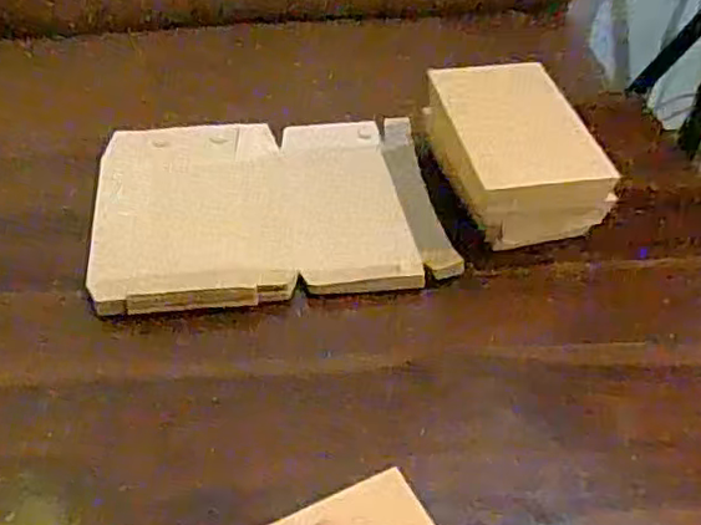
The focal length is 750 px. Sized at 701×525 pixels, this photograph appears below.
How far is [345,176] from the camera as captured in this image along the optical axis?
29.78 inches

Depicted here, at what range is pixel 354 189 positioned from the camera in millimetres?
740

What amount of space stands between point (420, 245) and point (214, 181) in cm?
21.7

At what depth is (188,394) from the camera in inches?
23.95

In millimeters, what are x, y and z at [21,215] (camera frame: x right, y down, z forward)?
(-327, -46, 711)

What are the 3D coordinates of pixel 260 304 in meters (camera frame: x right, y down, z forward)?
(-0.078, 0.035, 0.633)

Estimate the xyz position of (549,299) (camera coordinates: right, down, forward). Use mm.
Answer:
(159, 30, 632)

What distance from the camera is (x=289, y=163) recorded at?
0.769 metres

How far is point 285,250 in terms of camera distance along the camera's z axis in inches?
26.47

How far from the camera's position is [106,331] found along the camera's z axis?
1.996ft

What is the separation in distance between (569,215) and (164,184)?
1.235 ft

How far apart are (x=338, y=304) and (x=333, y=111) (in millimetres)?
271

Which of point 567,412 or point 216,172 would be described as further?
point 216,172

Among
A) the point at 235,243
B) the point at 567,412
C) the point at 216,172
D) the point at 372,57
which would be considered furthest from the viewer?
the point at 372,57

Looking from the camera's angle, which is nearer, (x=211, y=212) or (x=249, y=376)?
(x=249, y=376)

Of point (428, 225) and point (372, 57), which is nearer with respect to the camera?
point (428, 225)

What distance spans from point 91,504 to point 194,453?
89 mm

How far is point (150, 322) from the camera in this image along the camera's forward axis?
24.38 inches

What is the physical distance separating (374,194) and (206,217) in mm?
164

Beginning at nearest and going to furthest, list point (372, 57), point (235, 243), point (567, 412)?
point (567, 412) → point (235, 243) → point (372, 57)

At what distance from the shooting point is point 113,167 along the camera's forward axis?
740 mm

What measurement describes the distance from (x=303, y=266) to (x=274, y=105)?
244 mm

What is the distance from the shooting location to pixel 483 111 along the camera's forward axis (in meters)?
0.699
